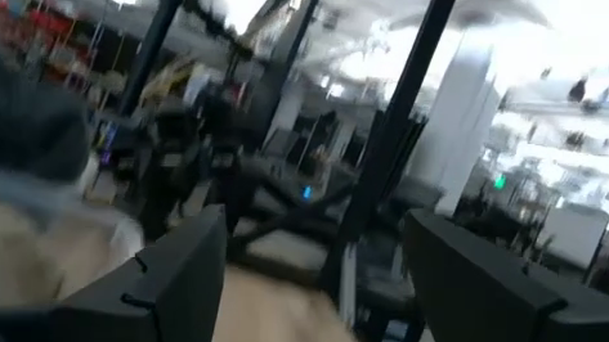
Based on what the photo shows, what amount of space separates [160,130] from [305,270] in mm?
424

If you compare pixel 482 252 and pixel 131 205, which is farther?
pixel 131 205

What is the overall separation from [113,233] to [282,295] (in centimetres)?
43.8

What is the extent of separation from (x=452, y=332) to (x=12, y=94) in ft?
1.340

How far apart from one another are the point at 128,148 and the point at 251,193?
0.612 meters

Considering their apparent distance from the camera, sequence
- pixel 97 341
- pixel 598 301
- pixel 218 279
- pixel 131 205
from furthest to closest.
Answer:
pixel 131 205, pixel 218 279, pixel 598 301, pixel 97 341

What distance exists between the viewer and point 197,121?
2.063ft

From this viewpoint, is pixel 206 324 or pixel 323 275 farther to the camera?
pixel 323 275

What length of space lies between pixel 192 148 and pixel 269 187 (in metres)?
0.675

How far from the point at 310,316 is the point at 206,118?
1.230ft

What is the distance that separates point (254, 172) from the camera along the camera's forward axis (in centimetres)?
122.5

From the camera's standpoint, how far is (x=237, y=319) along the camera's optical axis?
596mm

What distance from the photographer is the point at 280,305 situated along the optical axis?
27.71 inches

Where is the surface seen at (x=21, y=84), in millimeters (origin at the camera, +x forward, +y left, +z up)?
(361, 258, 79)

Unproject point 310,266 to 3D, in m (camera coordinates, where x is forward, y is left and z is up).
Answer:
(0.885, -0.011, -0.200)

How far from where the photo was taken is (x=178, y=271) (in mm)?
68

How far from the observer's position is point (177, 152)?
2.013ft

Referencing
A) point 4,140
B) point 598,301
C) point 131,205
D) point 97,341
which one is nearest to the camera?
point 97,341

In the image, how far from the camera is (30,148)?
37.1 cm

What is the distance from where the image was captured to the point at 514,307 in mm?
68

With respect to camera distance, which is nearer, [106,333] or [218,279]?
[106,333]

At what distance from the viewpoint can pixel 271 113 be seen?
46.23 inches

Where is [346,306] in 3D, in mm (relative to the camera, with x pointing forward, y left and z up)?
(776, -76, -247)
